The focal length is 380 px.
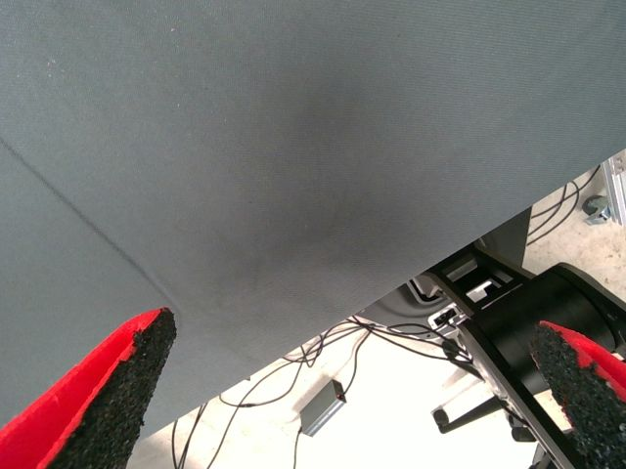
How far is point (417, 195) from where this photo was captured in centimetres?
21.7

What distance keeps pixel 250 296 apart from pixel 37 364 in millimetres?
129

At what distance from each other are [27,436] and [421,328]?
1018 millimetres

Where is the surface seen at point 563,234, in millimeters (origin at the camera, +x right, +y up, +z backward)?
(875, 12, -1350)

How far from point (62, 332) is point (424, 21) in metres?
0.25

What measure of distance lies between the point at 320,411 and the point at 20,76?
1447mm

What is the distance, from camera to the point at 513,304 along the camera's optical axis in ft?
1.71

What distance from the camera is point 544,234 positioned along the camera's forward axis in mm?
1334

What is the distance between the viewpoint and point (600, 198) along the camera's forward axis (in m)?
1.33

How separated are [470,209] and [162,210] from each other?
173mm

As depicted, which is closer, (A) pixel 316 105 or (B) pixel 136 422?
(B) pixel 136 422

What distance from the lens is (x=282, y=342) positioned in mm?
242

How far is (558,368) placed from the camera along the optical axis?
8.8 centimetres

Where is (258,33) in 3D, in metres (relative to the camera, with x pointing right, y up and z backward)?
(-0.027, 0.091, -0.168)

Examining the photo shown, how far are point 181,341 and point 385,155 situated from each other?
0.529ft

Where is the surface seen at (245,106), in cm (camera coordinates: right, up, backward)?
(-3.5, 6.3, -18.1)

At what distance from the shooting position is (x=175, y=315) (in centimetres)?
22.0

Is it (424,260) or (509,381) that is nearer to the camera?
(424,260)

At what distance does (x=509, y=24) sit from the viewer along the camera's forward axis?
18.7 cm

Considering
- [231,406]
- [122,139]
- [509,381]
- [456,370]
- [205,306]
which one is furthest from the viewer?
[456,370]

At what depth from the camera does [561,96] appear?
20.8 cm

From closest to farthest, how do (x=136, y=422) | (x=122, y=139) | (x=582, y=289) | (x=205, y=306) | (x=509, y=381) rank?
1. (x=136, y=422)
2. (x=122, y=139)
3. (x=205, y=306)
4. (x=509, y=381)
5. (x=582, y=289)

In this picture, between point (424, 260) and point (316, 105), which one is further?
point (424, 260)
